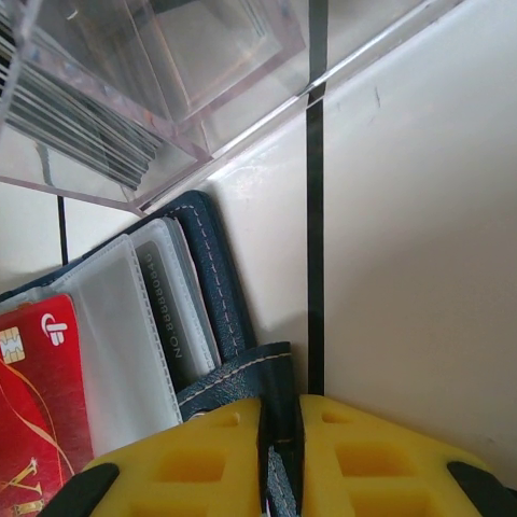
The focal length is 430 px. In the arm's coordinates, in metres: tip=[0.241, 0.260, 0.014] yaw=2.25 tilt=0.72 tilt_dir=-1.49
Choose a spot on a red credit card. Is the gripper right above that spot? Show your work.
Red credit card: at (9, 400)
Spot straight below the gripper: (281, 420)
Gap right in the image: about -0.091 m
Gap up in the image: about -0.010 m (measured parallel to the ground, though from here the point appears above the landing spot)
Image right, in the arm's axes = (cos(yaw), sin(yaw)) = (cos(2.25), sin(2.25)) = (-0.628, 0.778)
Image up, in the arm's axes = (-sin(yaw), cos(yaw)) = (-0.778, -0.628)
Move = gap right * image right + gap up * image up = -0.091 * (-0.628, 0.778) + (-0.010) * (-0.778, -0.628) = (0.065, -0.065) m
Target = tip + move = (0.241, 0.260) + (0.065, -0.065) = (0.306, 0.195) m
Length of the move = sqrt(0.065^2 + (-0.065)^2) = 0.092 m
Lined up (within 0.02 m)? 0.092 >= 0.02, so no
